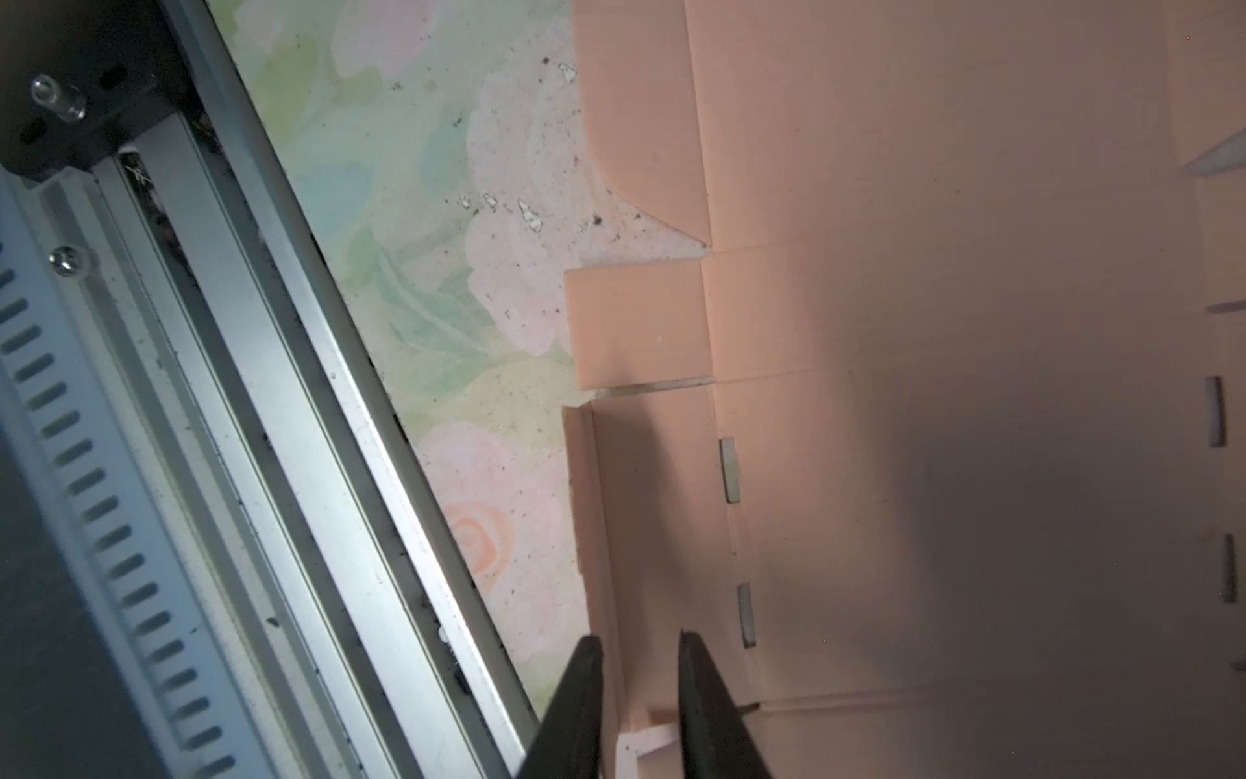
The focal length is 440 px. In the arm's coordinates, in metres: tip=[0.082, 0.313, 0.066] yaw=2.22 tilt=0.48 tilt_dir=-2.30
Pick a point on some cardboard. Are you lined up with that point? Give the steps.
Cardboard: pixel (958, 342)
Where the gripper would land: (645, 569)
Error right in the image ≈ 0.100 m
Error up in the image ≈ 0.070 m
Image right, in the arm's axes = (cos(yaw), sin(yaw)) = (cos(2.22), sin(2.22)) = (-0.605, 0.797)
Image up, in the arm's axes = (-sin(yaw), cos(yaw)) = (-0.797, -0.605)
Move = error right · image right + error up · image up = 0.100 · (-0.605, 0.797) + 0.070 · (-0.797, -0.605) = (-0.116, 0.037) m
New position = tip + move = (0.082, 0.313) + (-0.116, 0.037) = (-0.034, 0.350) m
Distance to move = √((-0.116)² + 0.037²) = 0.122 m
Lined up (within 0.02 m)? 0.122 ≥ 0.02, so no
